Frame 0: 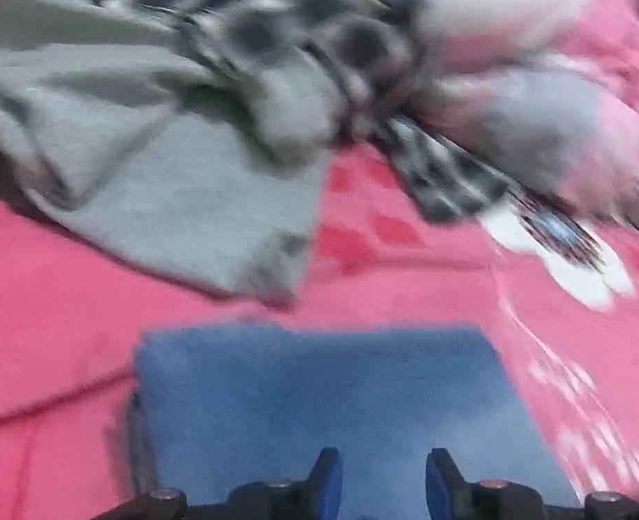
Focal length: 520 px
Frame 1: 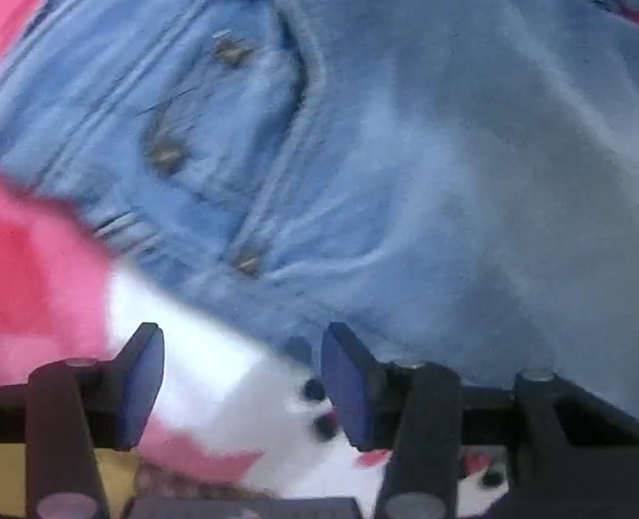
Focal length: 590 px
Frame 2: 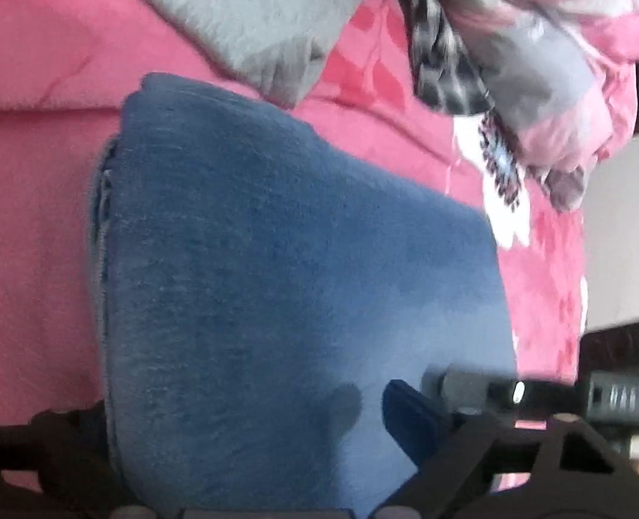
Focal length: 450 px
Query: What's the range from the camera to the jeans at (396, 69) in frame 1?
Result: That's 8.2 inches.
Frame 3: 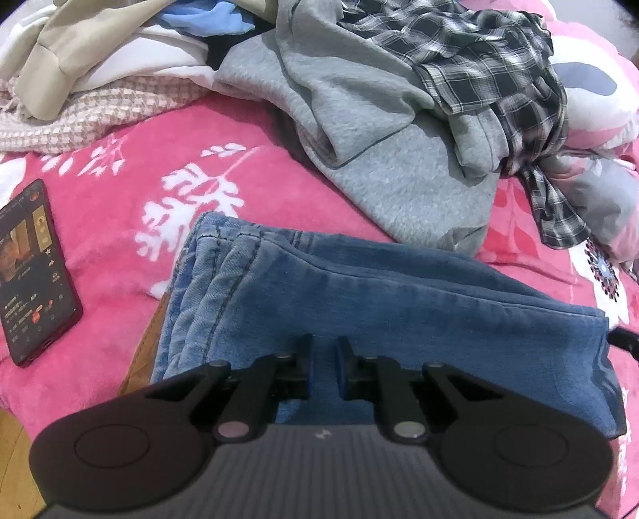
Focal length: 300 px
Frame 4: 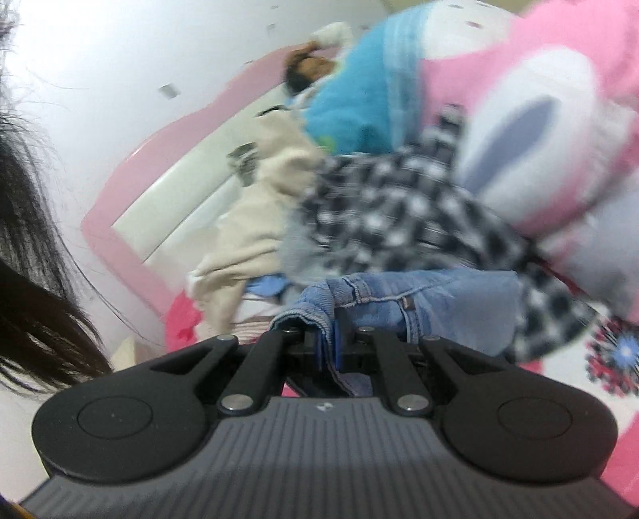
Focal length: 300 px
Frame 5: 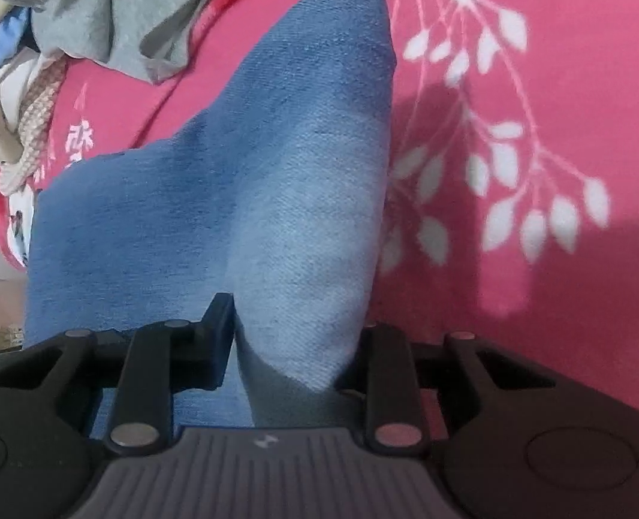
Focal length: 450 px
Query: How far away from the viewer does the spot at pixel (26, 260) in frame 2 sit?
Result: Roughly 5.3 inches from the viewpoint.
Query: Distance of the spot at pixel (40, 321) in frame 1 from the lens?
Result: The camera is 7.4 inches from the spot at pixel (40, 321) in frame 1.
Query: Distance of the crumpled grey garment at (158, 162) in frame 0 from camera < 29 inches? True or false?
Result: true
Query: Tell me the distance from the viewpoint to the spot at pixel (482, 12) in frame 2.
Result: I'd estimate 18.2 inches.
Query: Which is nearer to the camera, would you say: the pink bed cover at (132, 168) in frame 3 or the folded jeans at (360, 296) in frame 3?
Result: The folded jeans.
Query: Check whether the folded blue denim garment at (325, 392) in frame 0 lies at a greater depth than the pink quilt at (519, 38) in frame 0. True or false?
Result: false
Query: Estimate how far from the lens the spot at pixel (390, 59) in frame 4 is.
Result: Close to 19.6 inches.
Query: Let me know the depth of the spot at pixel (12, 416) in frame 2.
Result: Roughly 4.8 inches.
